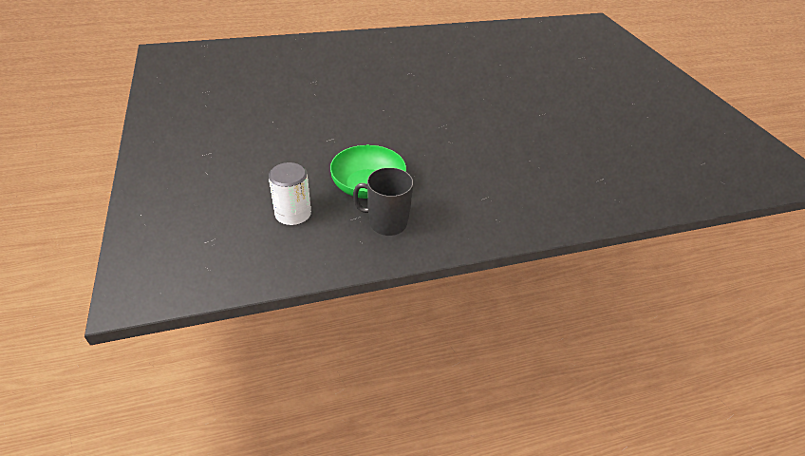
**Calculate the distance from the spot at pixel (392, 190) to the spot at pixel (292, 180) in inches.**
8

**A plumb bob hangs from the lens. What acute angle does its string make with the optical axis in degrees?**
46

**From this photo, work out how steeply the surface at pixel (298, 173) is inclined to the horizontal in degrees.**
1

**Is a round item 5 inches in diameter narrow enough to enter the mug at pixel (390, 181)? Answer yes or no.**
No.

